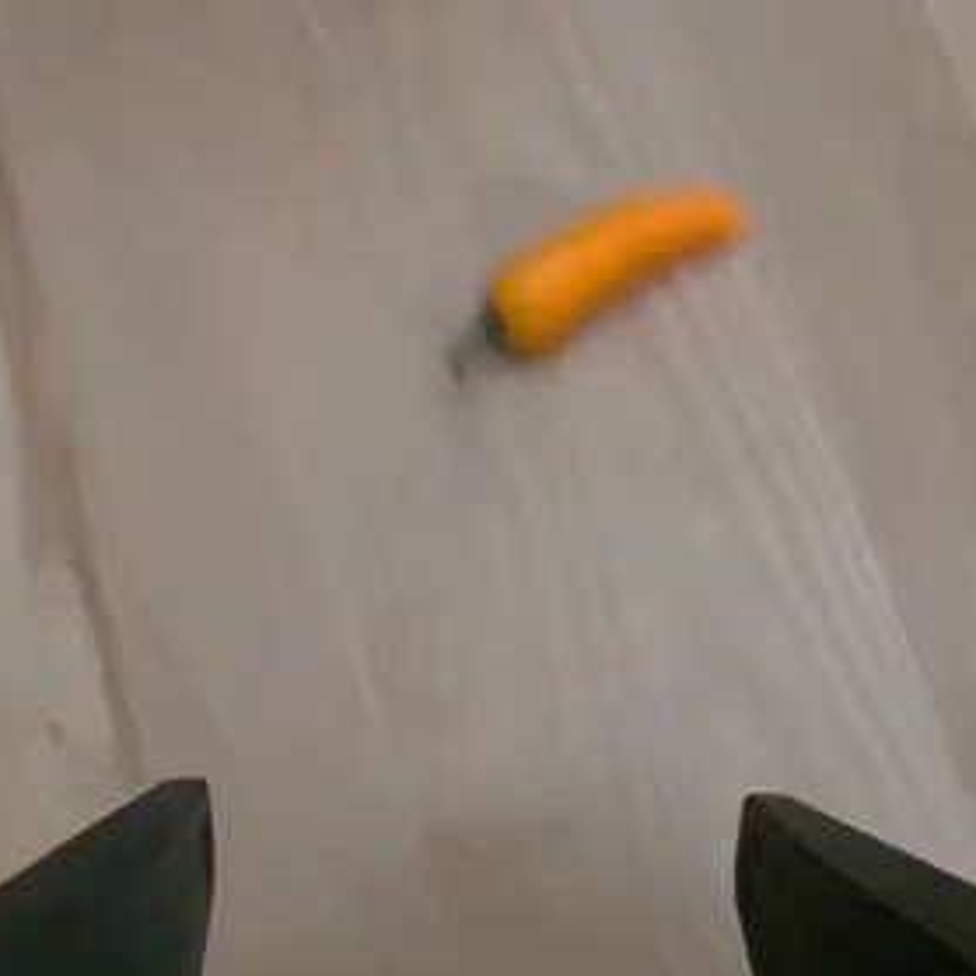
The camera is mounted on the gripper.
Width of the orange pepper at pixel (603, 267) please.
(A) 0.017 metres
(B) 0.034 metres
(A)
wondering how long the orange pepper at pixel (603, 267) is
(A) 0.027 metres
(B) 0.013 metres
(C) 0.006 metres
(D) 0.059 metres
(D)
